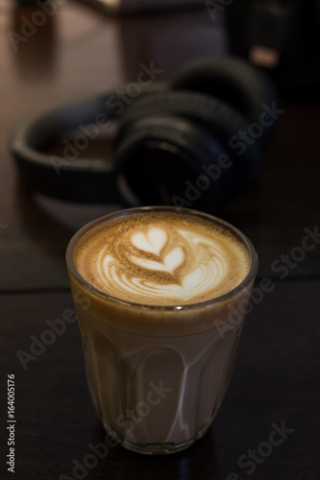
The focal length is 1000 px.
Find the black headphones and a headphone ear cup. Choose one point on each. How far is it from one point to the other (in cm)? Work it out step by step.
Black headphones: pixel (157, 140), depth ≈ 58.1 cm
Headphone ear cup: pixel (201, 121), depth ≈ 60.1 cm
Gap in the image plane ≈ 3.0 cm
Depth gap = 60.1 - 58.1 = 2.0 cm
Straight-line distance = sqrt(gap in the image plane^2 + depth gap^2) = sqrt(3.0^2 + 2.0^2) = 3.6 cm
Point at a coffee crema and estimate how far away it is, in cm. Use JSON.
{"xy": [161, 259], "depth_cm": 47.4}
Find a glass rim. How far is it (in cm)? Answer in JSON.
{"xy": [163, 307], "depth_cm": 42.3}
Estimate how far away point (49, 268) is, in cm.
57.4
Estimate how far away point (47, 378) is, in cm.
49.6
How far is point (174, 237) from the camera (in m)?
0.488
